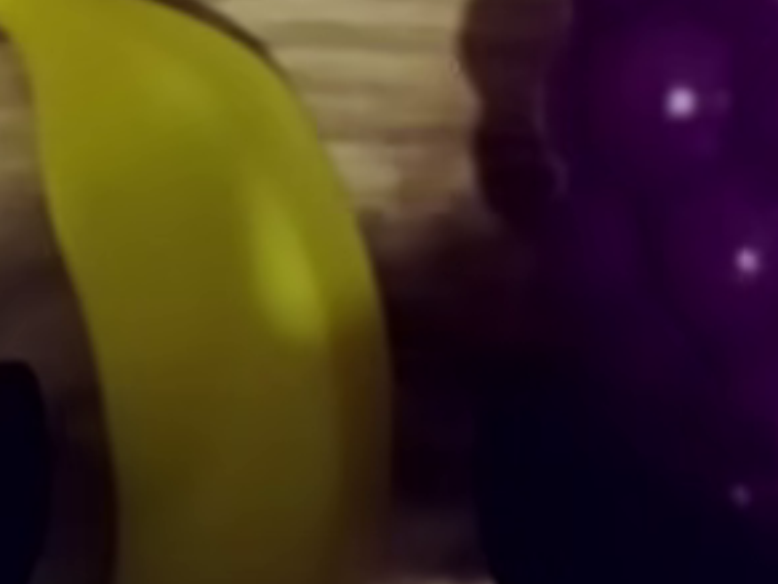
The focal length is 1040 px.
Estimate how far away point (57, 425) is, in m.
0.140
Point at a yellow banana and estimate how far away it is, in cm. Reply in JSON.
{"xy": [209, 236], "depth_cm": 10.7}
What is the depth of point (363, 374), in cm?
11.3
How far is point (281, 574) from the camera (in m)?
0.109
